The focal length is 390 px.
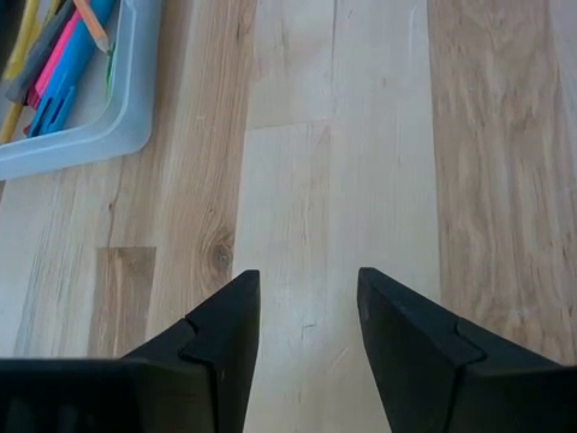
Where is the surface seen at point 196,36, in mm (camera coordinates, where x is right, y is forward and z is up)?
(-54, 227, 105)

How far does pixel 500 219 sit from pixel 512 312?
34mm

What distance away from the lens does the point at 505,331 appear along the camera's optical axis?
136 mm

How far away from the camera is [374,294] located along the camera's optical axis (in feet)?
0.297

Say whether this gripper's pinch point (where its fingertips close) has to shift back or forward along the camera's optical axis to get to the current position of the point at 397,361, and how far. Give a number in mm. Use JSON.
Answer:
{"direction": "back", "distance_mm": 30}

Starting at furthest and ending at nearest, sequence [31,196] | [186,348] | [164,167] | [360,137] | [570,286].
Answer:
[31,196], [164,167], [360,137], [570,286], [186,348]

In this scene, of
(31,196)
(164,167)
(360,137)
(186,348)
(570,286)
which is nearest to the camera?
(186,348)

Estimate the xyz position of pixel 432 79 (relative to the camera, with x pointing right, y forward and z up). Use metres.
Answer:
(0.062, 0.170, 0.059)

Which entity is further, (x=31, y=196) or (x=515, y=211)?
(x=31, y=196)

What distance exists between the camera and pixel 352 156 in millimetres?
173

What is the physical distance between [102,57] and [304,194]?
17.3cm

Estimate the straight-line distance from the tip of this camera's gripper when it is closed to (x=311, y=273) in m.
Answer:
0.055

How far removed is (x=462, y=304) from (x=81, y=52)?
0.256m

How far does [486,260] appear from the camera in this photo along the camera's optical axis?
144 mm

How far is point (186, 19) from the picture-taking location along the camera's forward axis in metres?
0.234

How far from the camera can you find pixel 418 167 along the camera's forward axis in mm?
162

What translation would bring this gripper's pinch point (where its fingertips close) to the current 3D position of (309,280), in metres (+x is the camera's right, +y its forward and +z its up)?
(0.002, 0.054, -0.007)

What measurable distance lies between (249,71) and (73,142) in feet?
0.314

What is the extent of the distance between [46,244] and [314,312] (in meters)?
0.167

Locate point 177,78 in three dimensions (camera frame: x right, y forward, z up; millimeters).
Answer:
(-64, 222, 79)

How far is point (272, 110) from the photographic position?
0.636 feet

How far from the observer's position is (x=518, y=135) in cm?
15.2

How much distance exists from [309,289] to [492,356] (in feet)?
0.345

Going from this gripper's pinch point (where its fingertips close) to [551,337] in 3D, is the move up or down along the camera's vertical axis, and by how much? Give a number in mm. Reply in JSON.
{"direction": "down", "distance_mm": 20}

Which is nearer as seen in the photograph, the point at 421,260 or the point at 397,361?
the point at 397,361

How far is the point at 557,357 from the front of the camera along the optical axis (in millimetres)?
129

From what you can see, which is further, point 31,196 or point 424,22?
point 31,196
